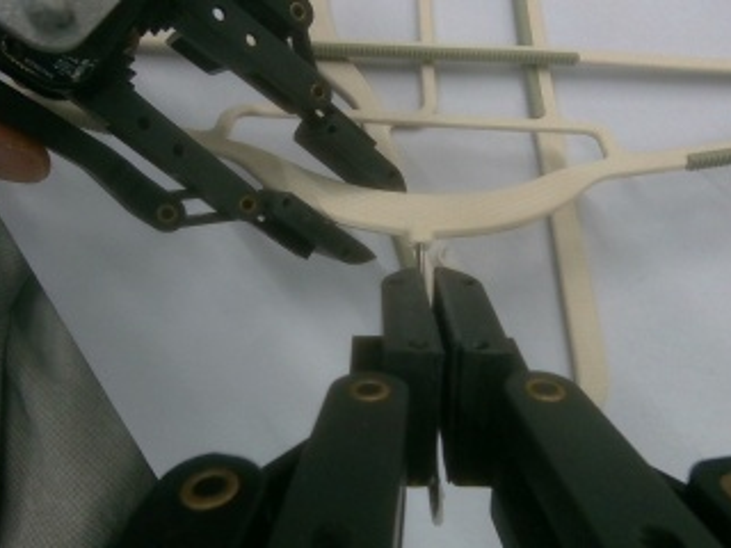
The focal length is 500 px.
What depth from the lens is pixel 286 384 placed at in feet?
0.65

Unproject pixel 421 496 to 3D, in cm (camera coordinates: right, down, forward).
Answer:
(2.1, 8.2, 18.2)

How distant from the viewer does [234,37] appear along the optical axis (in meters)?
0.14

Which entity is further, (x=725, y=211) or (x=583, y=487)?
(x=725, y=211)

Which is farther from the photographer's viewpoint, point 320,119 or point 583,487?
point 320,119

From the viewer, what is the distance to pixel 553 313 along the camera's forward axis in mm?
201

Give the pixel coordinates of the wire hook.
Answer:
[421,254]

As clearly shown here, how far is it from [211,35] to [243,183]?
0.135 feet

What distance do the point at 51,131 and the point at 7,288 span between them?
203mm

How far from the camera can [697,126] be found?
0.754 feet

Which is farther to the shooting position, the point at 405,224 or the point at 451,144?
the point at 451,144

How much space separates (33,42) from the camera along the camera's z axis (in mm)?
107

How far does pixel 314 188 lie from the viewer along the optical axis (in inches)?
6.49

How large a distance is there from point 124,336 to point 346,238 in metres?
0.11

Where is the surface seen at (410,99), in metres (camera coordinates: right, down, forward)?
(0.021, -0.083, 0.235)

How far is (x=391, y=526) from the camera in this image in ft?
0.16

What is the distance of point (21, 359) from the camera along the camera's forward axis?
27.7 centimetres

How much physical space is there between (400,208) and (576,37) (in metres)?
0.16
